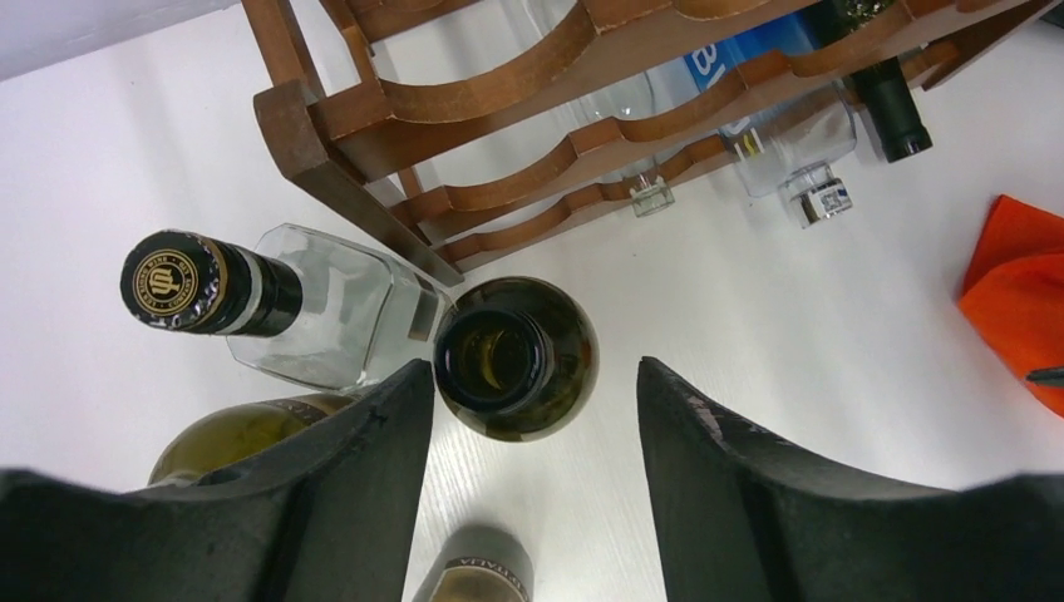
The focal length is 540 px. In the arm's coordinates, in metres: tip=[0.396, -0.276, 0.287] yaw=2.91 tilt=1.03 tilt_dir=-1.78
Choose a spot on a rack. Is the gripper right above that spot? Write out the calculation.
Rack: at (353, 137)
Spot straight below the gripper: (533, 370)
Error right in the picture ≈ -0.057 m
Error up in the picture ≈ 0.074 m
Picture right, in the arm's axes = (cos(yaw), sin(yaw)) = (cos(2.91), sin(2.91)) = (-0.973, 0.230)
Picture up, in the arm's axes = (-sin(yaw), cos(yaw)) = (-0.230, -0.973)
Move = error right * picture right + error up * picture up = -0.057 * (-0.973, 0.230) + 0.074 * (-0.230, -0.973) = (0.038, -0.085) m
Target = tip + move = (0.396, -0.276) + (0.038, -0.085) = (0.434, -0.361) m
Distance to move = sqrt(0.038^2 + (-0.085)^2) = 0.093 m
Lined up (within 0.02 m)? 0.093 >= 0.02, so no
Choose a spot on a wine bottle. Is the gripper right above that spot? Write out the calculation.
Wine bottle: at (241, 429)
Spot straight below the gripper: (533, 370)
Error right in the picture ≈ -0.126 m
Error up in the picture ≈ -0.023 m
Picture right, in the arm's axes = (cos(yaw), sin(yaw)) = (cos(2.91), sin(2.91)) = (-0.973, 0.230)
Picture up, in the arm's axes = (-sin(yaw), cos(yaw)) = (-0.230, -0.973)
Move = error right * picture right + error up * picture up = -0.126 * (-0.973, 0.230) + (-0.023) * (-0.230, -0.973) = (0.128, -0.007) m
Target = tip + move = (0.396, -0.276) + (0.128, -0.007) = (0.524, -0.283) m
Distance to move = sqrt(0.128^2 + (-0.007)^2) = 0.128 m
Lined up (within 0.02 m)? 0.128 >= 0.02, so no
